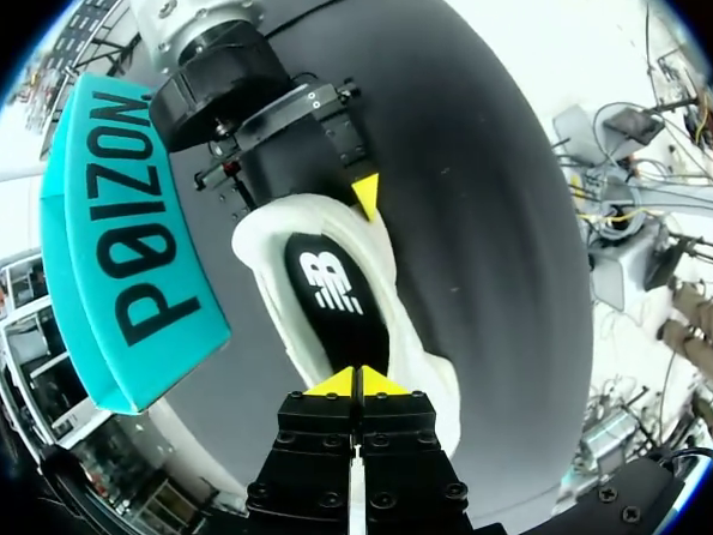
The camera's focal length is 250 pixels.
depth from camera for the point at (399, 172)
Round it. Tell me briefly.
Maybe 20cm.
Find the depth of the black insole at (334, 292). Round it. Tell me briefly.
The camera is 19cm from the black insole at (334, 292).
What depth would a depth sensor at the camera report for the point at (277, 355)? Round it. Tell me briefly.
The camera is 26cm from the point at (277, 355).
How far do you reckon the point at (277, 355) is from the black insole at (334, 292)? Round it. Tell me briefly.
Estimated: 13cm.
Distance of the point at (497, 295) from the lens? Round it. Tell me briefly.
21cm.
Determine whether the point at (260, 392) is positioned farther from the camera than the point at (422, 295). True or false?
true
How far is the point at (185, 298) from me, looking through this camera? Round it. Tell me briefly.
That's 22cm.
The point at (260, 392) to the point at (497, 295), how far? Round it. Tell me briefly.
I'd say 30cm.
